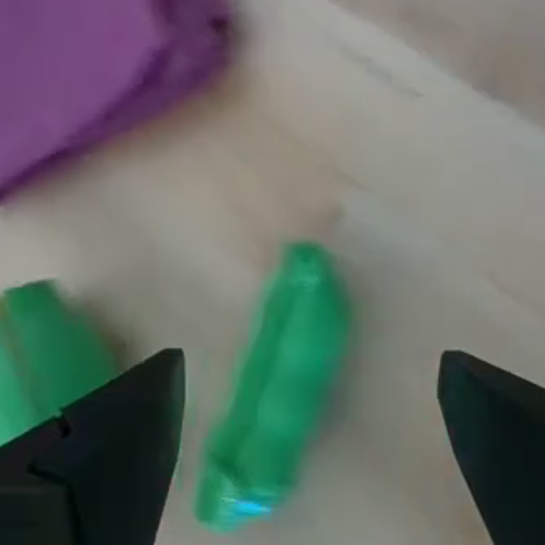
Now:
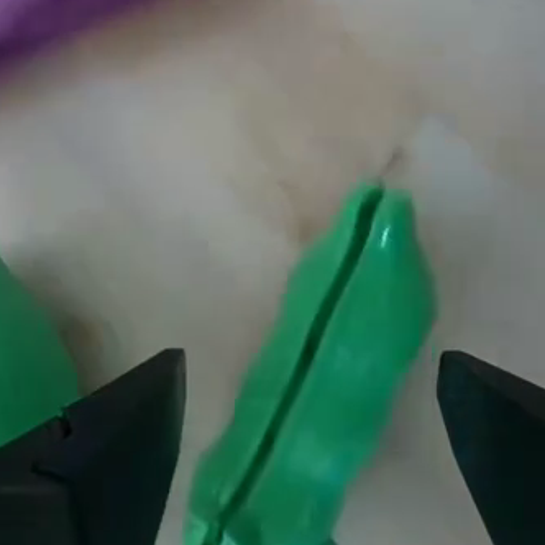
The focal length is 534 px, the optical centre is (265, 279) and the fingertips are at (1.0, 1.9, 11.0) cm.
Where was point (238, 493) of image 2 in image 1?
[234, 448]
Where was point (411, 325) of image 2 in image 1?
[339, 334]
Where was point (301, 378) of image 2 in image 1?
[269, 370]
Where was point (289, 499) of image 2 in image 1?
[268, 452]
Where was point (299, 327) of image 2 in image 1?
[266, 336]
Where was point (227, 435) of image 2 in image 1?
[232, 408]
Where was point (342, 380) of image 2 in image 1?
[297, 371]
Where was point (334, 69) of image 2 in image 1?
[284, 156]
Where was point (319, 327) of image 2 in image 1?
[278, 337]
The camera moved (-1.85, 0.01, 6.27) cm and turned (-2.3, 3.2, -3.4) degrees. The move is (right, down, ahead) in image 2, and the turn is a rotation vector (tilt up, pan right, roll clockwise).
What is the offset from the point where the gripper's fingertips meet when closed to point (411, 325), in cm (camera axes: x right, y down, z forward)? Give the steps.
Match in image 1: (339, 334)
Lens distortion: small
Without the rotation = (339, 334) rotated by (2.3, -3.2, 3.4) degrees = (306, 316)
Shift in x = 306 − 411 = -105 px
Pixels from centre = 306 − 265 = 41 px
Depth = (focal length × move right − pixels from centre × move ahead) ÷ shift = (534 × (-1.85) − 41 × 6.27) ÷ (-105) = (-987.9 − 257.07) ÷ (-105) = -1244.97 ÷ (-105) = 11.9 cm
Right of the camera = (x − centre x) × depth ÷ focal length = (411 − 265) × 11.9 ÷ 534 = 3.3 cm
Down from the camera = (y − centre y) × depth ÷ focal length = (325 − 279) × 11.9 ÷ 534 = 1.0 cm
Offset = (right, down, depth) − fingertips = (3.3, 1.0, 11.9) − (1.0, 1.9, 11.0) = (2.3, -0.9, 0.9) cm
Between the fingers? maybe
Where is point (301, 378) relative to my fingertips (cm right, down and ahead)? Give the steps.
Match in image 1: (269, 370)
Lens distortion: small
Without the rotation = (269, 370) rotated by (2.3, -3.2, 3.4) degrees = (234, 347)
Shift in x = 234 − 301 = -67 px
Pixels from centre = 234 − 265 = -31 px
Depth = (focal length × move right − pixels from centre × move ahead) ÷ shift = (534 × (-1.85) − (-31) × 6.27) ÷ (-67) = (-987.9 − (-194.37)) ÷ (-67) = -793.53 ÷ (-67) = 11.8 cm
Right of the camera = (x − centre x) × depth ÷ focal length = (301 − 265) × 11.8 ÷ 534 = 0.8 cm
Down from the camera = (y − centre y) × depth ÷ focal length = (378 − 279) × 11.8 ÷ 534 = 2.2 cm
Offset = (right, down, depth) − fingertips = (0.8, 2.2, 11.8) − (1.0, 1.9, 11.0) = (-0.2, 0.3, 0.8) cm
Between the fingers? maybe
